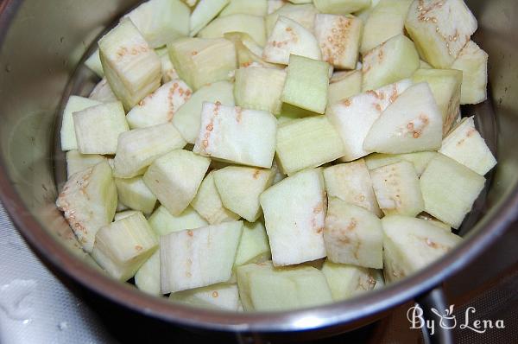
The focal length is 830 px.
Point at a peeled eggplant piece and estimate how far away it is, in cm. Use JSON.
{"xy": [296, 218], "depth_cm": 29.4}
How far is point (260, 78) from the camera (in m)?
0.318
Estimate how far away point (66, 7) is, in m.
0.333
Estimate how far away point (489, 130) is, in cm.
32.8
